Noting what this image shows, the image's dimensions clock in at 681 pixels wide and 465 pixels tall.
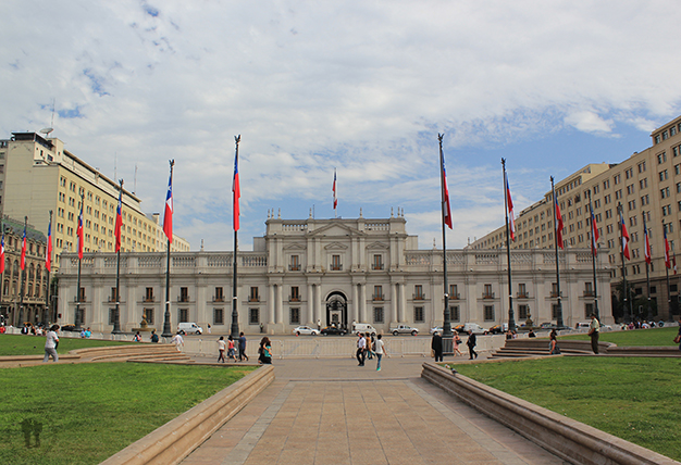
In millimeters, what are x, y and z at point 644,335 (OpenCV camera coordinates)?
(18793, 6354, 32344)

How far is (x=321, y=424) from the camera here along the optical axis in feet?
36.4

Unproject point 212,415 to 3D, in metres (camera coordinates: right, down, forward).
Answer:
(-2.52, 3.61, 10.30)

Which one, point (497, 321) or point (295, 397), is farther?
point (497, 321)

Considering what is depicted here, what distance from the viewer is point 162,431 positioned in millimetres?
7906

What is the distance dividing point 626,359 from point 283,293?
52.9m

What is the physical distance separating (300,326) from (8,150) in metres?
53.7

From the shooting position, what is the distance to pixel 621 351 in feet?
72.6

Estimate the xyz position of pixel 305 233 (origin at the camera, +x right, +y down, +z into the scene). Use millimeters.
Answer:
(-4675, 72, 69188)

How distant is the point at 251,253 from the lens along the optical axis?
228 feet

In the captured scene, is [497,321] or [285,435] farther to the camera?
[497,321]

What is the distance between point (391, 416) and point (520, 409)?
10.2 ft

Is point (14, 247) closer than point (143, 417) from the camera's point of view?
No

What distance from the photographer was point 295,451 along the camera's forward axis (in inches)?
347

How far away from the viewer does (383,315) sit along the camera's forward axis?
2685 inches

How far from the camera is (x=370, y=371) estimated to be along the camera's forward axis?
76.8 feet

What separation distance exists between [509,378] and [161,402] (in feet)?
31.1

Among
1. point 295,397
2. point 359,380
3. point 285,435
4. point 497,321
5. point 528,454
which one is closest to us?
point 528,454

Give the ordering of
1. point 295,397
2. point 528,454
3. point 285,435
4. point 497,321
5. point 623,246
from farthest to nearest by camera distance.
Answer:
point 497,321 > point 623,246 > point 295,397 > point 285,435 > point 528,454

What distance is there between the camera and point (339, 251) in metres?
69.4

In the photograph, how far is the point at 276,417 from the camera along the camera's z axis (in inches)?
469

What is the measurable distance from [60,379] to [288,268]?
54.8 meters

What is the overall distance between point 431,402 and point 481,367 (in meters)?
6.13
